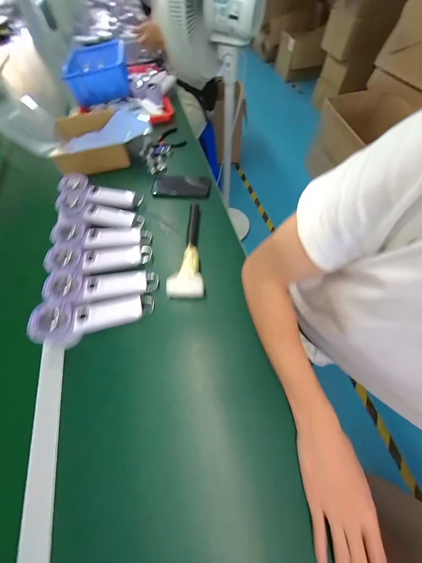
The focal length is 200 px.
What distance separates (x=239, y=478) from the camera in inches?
20.58

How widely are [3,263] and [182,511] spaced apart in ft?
2.749

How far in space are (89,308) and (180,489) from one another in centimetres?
48.2

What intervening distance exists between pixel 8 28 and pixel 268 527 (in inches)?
109.00

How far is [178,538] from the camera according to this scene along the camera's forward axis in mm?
396

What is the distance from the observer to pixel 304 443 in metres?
0.280

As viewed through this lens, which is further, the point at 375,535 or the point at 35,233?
the point at 35,233

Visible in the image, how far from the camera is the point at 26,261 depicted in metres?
0.663

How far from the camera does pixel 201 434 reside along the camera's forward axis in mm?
601

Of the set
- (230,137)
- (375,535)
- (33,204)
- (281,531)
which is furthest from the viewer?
(230,137)

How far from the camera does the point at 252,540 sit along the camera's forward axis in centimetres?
41.7

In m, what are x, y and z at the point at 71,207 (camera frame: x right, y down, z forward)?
(-0.328, -0.173, 0.472)

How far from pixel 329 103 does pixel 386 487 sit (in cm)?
229.6

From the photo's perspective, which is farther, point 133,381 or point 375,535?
point 133,381

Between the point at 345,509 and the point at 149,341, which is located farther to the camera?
the point at 149,341

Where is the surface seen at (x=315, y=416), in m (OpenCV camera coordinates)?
(0.151, 0.195, 0.289)

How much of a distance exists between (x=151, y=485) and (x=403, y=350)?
0.597 metres

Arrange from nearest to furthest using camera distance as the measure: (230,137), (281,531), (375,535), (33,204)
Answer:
(375,535), (281,531), (33,204), (230,137)

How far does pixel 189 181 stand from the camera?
606 mm

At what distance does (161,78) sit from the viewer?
0.783m

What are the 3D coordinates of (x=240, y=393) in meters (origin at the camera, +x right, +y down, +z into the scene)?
(0.102, 0.393, 0.707)

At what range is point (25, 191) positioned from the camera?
62.5 cm

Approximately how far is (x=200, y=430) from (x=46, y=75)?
2.394m
